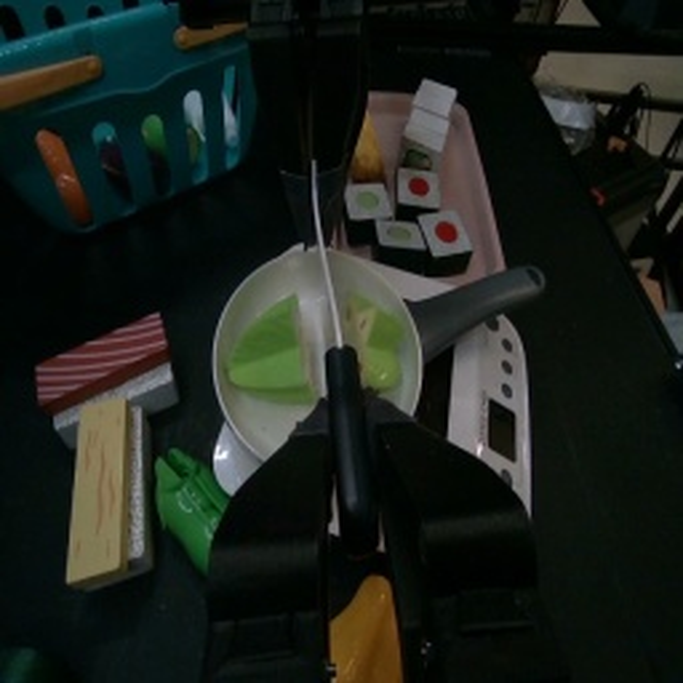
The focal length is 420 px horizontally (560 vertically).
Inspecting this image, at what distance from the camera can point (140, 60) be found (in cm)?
25.1

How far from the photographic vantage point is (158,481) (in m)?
0.219

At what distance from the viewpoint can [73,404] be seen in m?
0.234

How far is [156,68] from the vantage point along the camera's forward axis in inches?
10.19

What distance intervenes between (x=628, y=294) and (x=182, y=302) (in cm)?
35.1

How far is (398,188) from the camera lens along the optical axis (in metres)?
0.338

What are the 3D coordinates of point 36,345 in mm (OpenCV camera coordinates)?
(-204, 0, 275)

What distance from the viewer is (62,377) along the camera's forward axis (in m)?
0.233

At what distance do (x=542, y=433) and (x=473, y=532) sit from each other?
233 mm

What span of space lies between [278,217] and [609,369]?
0.880ft

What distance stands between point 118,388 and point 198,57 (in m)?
0.166

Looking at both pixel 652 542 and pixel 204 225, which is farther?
pixel 204 225

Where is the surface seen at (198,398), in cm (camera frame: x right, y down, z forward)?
(-9.2, 2.6, 26.8)

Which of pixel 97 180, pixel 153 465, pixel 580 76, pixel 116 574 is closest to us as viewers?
pixel 116 574

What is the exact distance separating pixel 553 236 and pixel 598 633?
23.9cm

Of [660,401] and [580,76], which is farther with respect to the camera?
[580,76]

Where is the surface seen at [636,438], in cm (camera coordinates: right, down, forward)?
(19.9, 4.8, 28.0)

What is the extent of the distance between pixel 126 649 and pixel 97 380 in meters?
0.107

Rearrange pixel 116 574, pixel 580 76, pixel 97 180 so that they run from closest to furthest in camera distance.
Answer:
pixel 116 574 → pixel 97 180 → pixel 580 76

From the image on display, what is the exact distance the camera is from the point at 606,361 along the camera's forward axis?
0.307 m

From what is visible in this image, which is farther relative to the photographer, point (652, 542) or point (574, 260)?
point (574, 260)

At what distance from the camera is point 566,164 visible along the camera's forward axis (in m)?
0.414

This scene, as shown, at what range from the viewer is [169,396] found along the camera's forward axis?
0.843ft
